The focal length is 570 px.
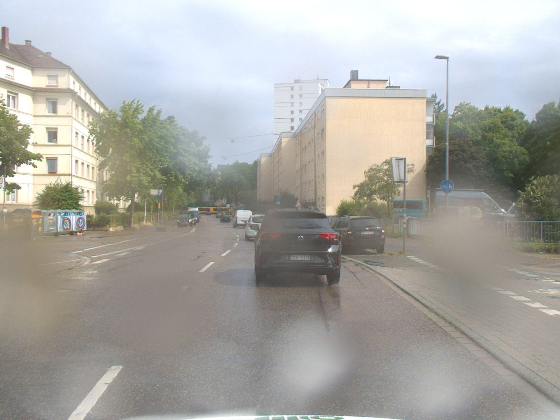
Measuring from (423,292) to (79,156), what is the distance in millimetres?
60450

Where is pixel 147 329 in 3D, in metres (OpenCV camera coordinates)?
(-1.67, 1.44, 7.11)

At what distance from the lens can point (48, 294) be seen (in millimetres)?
10434

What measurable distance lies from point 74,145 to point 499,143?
49.6 metres

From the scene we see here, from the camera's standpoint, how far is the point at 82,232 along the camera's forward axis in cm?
3806

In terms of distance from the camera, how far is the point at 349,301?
10.9 meters

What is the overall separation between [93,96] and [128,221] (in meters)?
28.3

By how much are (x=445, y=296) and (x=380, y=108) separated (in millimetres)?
62075

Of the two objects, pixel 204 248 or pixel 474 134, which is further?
pixel 474 134

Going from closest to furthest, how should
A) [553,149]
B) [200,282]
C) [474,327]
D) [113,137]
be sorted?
1. [474,327]
2. [200,282]
3. [113,137]
4. [553,149]

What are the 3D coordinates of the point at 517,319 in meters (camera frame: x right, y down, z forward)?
(3.14, 1.37, 7.55)

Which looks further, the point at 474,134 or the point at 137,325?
the point at 474,134

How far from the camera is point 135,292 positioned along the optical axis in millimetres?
10647

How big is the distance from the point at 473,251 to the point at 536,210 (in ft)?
10.5

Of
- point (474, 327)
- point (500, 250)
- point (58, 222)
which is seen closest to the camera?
point (474, 327)

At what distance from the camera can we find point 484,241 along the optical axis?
72.8ft

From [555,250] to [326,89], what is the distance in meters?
50.7

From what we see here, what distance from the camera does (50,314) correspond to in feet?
27.4

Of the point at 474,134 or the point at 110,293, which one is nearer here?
the point at 110,293

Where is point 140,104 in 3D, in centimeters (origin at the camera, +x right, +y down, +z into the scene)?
(-1185, -856, 4784)

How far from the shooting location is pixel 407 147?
2744 inches

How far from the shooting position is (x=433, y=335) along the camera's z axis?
667cm

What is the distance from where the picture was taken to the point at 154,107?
51.1 m
